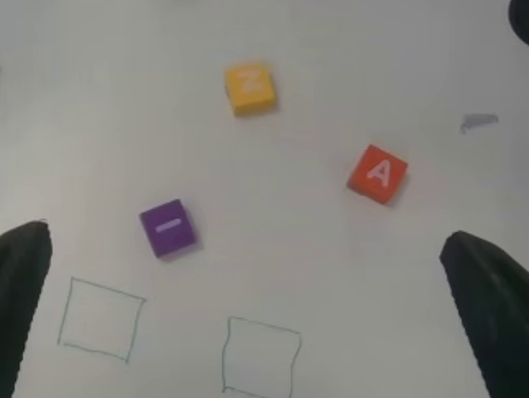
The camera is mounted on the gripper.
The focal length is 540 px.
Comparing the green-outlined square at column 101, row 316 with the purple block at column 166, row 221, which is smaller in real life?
the purple block
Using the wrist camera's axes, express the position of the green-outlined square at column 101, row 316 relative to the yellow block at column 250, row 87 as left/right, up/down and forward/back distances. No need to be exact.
10 cm left, then 16 cm down, then 1 cm back
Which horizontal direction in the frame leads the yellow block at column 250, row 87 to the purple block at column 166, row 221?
left
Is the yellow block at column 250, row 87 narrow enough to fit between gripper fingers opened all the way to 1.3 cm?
no
